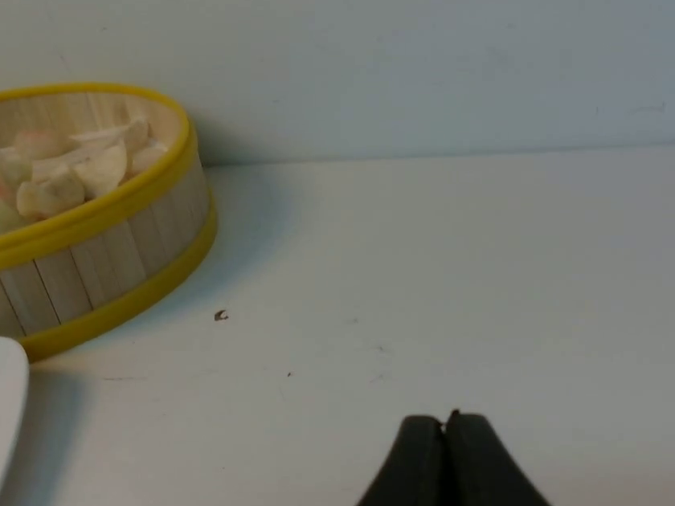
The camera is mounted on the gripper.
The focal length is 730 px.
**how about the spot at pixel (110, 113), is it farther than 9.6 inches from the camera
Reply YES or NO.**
YES.

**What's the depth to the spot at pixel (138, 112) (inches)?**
22.1

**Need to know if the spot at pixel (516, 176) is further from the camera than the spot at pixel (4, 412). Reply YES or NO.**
YES.

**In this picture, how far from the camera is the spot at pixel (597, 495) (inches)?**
11.1

